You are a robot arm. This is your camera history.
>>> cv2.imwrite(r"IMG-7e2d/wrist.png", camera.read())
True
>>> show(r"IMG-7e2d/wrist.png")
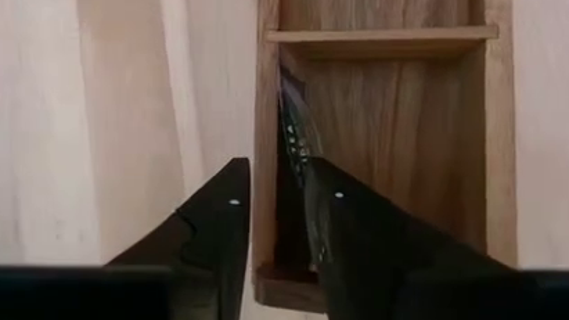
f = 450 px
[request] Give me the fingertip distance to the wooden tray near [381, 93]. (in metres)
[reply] 0.084m.
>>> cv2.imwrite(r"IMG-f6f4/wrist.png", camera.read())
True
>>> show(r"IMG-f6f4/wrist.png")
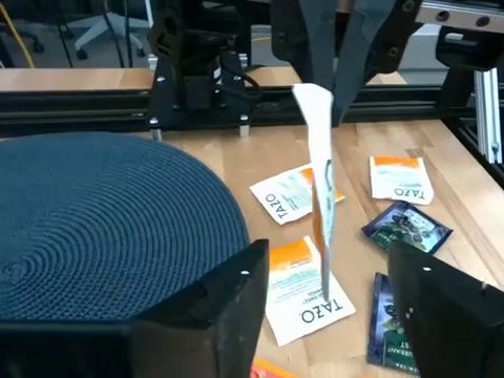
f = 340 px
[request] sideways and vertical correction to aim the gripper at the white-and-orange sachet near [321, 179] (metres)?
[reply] Left 0.003m / up 0.023m.
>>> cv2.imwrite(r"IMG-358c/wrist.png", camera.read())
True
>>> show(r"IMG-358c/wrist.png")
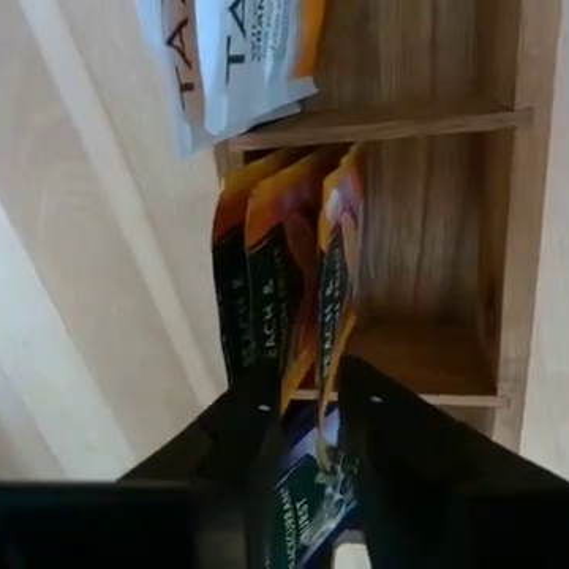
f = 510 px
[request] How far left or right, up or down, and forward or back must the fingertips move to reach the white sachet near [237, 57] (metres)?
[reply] Left 0.015m / up 0.063m / forward 0.005m.
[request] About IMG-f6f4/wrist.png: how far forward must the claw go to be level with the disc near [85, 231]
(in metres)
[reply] 0.180m.
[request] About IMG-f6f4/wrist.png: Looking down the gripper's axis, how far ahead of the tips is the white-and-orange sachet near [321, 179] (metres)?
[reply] 0.006m.
